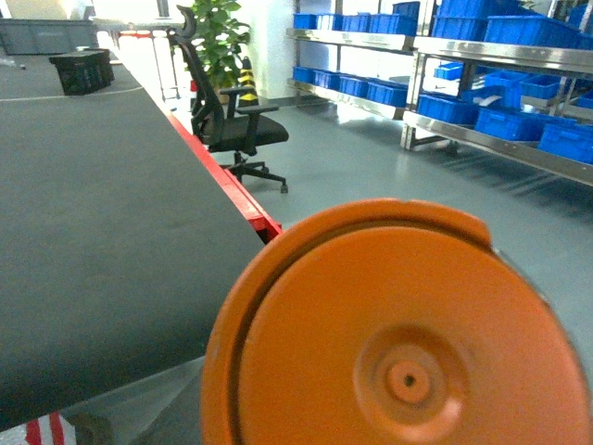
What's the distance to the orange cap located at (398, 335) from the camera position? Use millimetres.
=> 91 millimetres
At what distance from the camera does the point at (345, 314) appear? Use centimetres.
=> 9.1 centimetres
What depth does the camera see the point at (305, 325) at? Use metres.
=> 0.090 metres
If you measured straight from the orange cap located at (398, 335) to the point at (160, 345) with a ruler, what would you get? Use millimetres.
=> 378 millimetres
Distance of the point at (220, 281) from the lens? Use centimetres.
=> 46.7 centimetres
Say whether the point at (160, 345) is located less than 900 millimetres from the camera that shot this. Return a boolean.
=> true
